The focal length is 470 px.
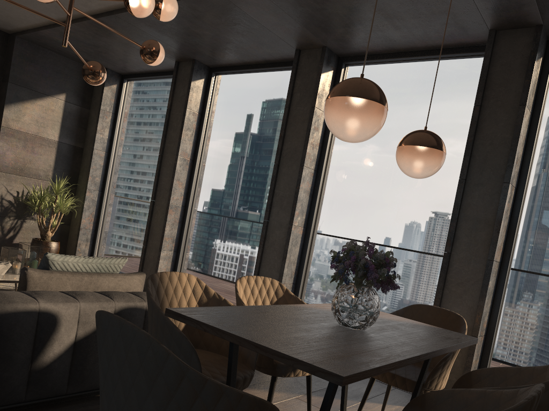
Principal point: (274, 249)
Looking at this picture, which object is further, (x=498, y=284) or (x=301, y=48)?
(x=301, y=48)

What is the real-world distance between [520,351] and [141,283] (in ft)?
9.62

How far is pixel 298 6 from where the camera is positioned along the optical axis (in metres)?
3.98

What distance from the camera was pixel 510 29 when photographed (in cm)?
370

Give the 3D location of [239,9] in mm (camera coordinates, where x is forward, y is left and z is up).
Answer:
(4244, 310, 2146)

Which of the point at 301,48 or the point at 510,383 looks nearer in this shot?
the point at 510,383

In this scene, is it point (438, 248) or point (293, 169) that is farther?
point (293, 169)

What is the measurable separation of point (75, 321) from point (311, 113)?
3.20 metres

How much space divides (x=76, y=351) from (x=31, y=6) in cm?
456

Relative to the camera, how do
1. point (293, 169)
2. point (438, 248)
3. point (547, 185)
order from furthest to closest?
1. point (293, 169)
2. point (438, 248)
3. point (547, 185)

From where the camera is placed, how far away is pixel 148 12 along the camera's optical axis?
296 centimetres

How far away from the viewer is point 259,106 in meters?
5.55

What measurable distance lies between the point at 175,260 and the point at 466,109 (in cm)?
383

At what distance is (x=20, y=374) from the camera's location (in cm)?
224

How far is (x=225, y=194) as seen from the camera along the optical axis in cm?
576

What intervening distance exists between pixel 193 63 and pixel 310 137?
2.11 metres

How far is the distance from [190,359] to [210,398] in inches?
30.6

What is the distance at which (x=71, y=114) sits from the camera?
23.0 feet

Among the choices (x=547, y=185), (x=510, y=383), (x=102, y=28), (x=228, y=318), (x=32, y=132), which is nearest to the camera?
(x=228, y=318)

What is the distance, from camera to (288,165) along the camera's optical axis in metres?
4.89

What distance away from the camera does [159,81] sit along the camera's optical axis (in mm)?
6703

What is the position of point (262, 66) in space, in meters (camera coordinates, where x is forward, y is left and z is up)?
(5.51, 0.14, 2.12)

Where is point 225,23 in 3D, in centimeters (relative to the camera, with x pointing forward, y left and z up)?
(459, 48, 219)
